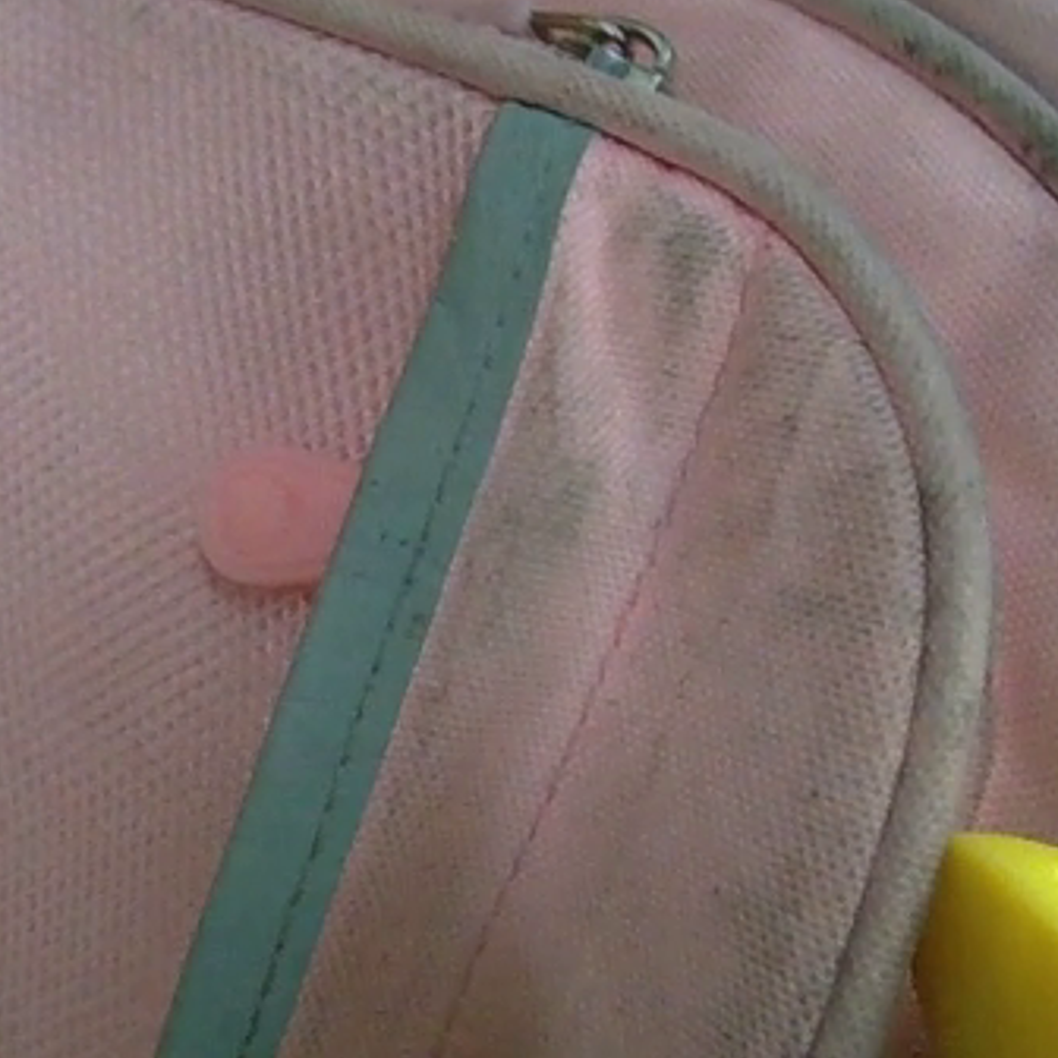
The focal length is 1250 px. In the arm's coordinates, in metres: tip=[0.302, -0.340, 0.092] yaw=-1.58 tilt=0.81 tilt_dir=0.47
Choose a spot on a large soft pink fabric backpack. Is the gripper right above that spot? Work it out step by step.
Large soft pink fabric backpack: at (423, 344)
Spot straight below the gripper: (485, 883)
Error right in the picture ≈ -0.002 m
Error up in the picture ≈ 0.046 m
Picture right, in the arm's axes = (cos(yaw), sin(yaw)) = (cos(-1.58), sin(-1.58)) = (-0.009, -1.000)
Picture up, in the arm's axes = (-sin(yaw), cos(yaw)) = (1.000, -0.009)
Move = error right × picture right + error up × picture up = -0.002 × (-0.009, -1.000) + 0.046 × (1.000, -0.009) = (0.046, 0.002) m
New position = tip + move = (0.302, -0.340) + (0.046, 0.002) = (0.348, -0.338) m
Length of the move = √(0.046² + 0.002²) = 0.046 m
Lined up (within 0.02 m)? 0.046 ≥ 0.02, so no
